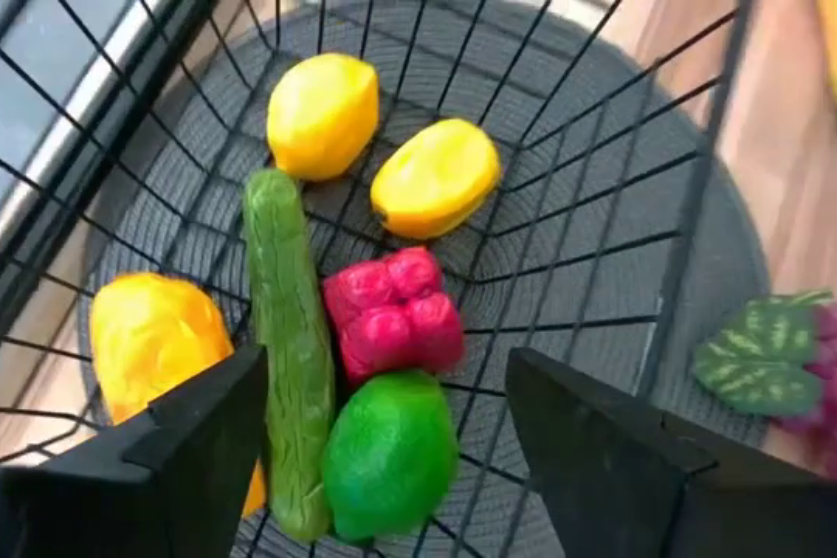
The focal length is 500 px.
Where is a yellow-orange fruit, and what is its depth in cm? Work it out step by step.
Location: (155, 341)
Edge pixels: (93, 362), (212, 302)
Size in the image = √((212 − 93)² + (362 − 302)²) = 133 px
True size ≈ 5.2 cm
Depth = focal length × true size / size in the image = 500 × 5.2 / 133 = 19.5 cm
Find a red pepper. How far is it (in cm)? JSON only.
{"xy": [391, 310], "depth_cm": 19.3}
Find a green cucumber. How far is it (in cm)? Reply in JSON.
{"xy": [290, 341], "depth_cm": 20.6}
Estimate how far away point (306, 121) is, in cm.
23.1
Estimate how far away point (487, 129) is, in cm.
28.8
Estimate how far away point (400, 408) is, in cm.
18.9
